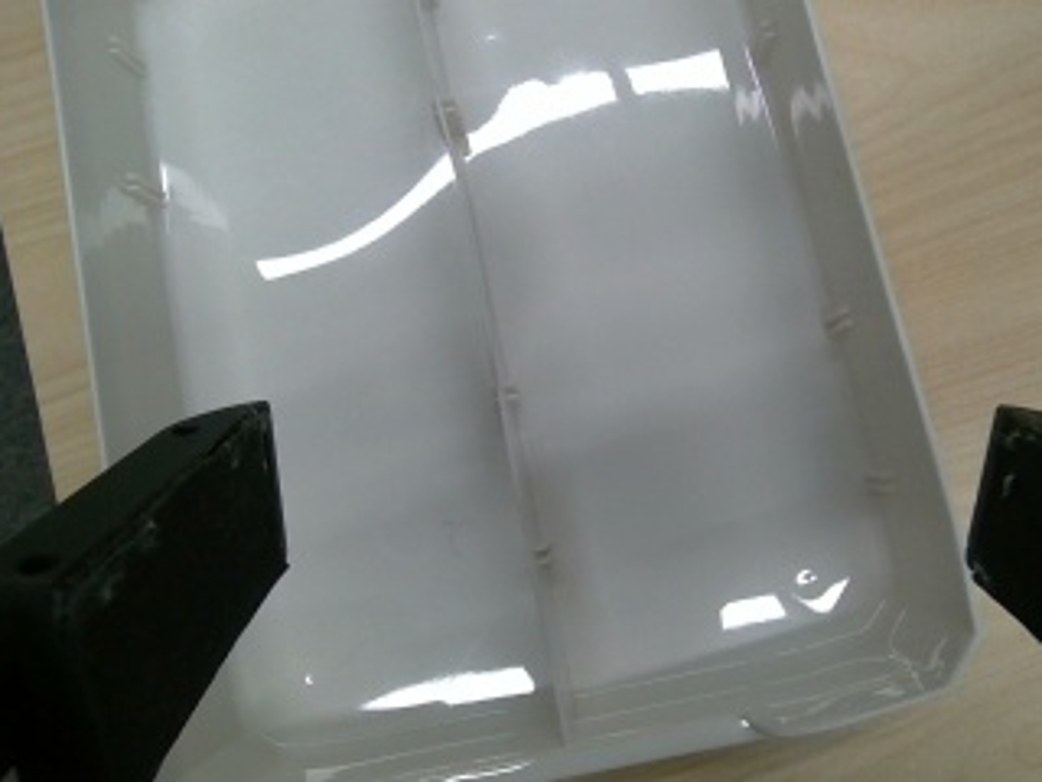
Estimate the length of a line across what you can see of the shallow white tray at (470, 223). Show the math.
Physical size ≈ 18.5 cm
Edge pixels: (103, 416), (890, 308)
Size in the image = sqrt((890 - 103)^2 + (416 - 308)^2) = 794 px
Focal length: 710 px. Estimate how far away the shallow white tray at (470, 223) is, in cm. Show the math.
Depth = focal length * physical size / size in the image = 710 * 18.5 / 794 = 16.5 cm
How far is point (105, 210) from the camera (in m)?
0.168
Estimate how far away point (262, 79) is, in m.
0.192
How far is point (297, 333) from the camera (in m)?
0.183
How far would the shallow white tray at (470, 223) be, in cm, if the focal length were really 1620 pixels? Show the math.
Depth = focal length * physical size / size in the image = 1620 * 18.5 / 794 = 37.7 cm
